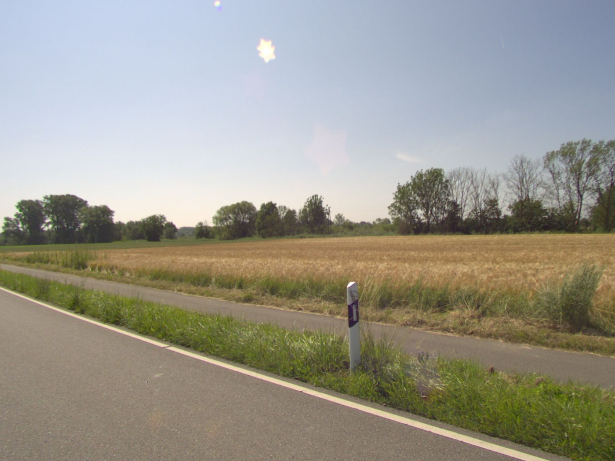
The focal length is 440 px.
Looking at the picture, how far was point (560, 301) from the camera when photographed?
7.53 metres

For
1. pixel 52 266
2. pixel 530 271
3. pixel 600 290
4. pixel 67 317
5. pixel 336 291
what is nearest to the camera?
pixel 600 290

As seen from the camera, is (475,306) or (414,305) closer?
(475,306)

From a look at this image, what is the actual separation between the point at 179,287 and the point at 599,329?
43.3 feet

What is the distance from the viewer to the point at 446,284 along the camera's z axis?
33.4ft

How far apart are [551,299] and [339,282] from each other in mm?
5435

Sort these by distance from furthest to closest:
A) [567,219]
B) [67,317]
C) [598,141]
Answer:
[567,219]
[598,141]
[67,317]

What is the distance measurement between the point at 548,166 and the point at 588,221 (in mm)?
12958

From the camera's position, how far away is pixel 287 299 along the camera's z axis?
12.3 m

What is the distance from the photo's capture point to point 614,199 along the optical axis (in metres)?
67.8

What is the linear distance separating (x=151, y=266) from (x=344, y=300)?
1492 cm

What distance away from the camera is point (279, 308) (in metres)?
11.2

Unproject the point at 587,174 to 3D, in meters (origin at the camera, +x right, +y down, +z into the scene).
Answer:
(43.03, -8.32, 66.04)

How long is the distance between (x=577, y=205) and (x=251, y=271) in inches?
2859

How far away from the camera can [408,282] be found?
10443 millimetres

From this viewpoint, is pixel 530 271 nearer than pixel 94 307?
No

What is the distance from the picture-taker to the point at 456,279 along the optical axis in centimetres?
1178

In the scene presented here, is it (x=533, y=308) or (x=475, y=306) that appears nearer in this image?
(x=533, y=308)

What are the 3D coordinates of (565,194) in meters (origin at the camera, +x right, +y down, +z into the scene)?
(39.68, -5.29, 66.06)

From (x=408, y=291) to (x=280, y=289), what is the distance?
4163mm

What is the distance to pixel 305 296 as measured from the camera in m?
12.0

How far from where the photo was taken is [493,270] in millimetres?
13121

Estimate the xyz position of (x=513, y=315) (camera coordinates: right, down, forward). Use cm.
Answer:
(392, 157, 817)
